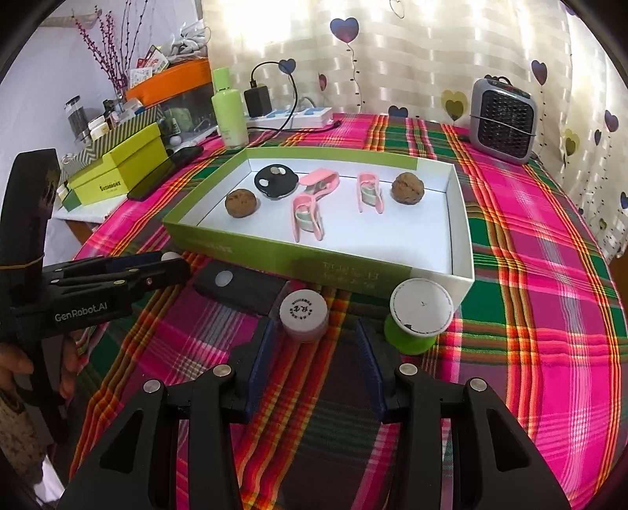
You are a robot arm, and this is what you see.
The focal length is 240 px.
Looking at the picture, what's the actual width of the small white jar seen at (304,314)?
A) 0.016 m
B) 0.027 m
B

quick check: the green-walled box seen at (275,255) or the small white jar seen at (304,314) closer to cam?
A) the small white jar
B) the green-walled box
A

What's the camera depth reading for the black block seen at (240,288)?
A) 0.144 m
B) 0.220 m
A

